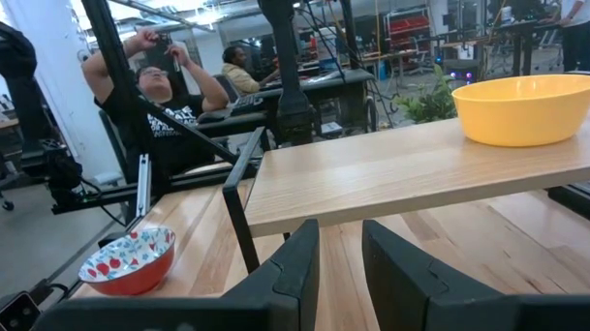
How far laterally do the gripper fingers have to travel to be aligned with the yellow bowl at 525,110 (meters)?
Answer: right by 0.171 meters
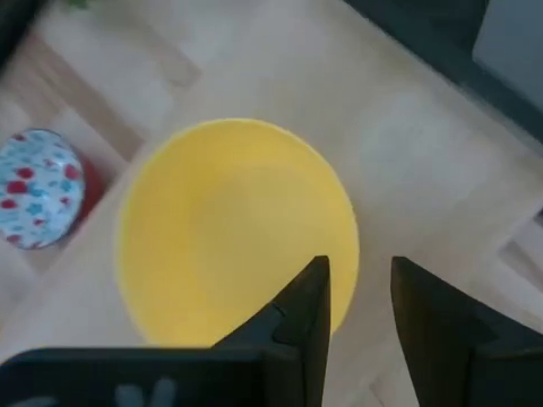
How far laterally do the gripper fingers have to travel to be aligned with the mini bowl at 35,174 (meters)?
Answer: left by 0.327 meters
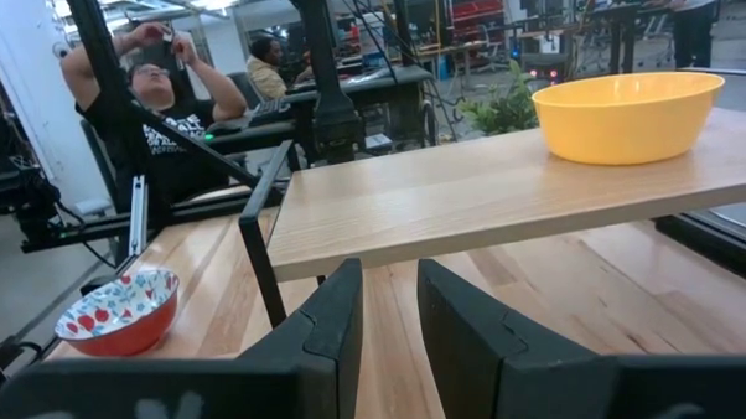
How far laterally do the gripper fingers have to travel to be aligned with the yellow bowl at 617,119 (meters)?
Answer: right by 0.167 meters
